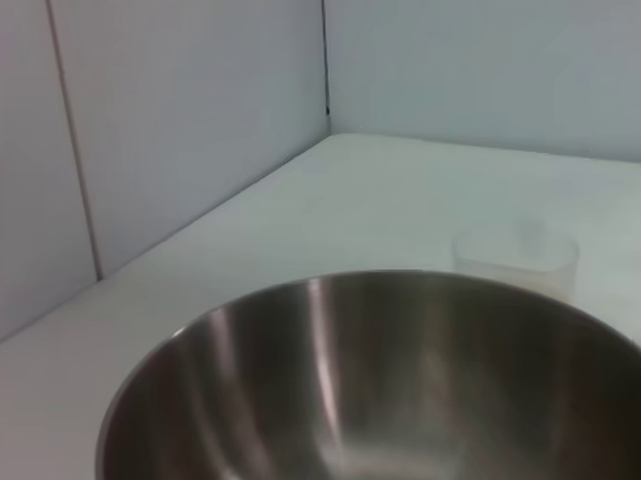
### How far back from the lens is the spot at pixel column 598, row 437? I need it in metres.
Its depth is about 0.346 metres.

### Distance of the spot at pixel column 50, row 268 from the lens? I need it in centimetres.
Roughly 55.4 centimetres.

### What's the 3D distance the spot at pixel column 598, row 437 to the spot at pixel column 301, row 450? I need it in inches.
approx 5.5 inches

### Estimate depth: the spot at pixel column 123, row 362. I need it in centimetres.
50.1 centimetres, roughly.

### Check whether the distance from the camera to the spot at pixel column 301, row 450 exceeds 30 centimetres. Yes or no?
yes

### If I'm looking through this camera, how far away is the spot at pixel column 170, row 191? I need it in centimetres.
I'd say 65.8 centimetres.

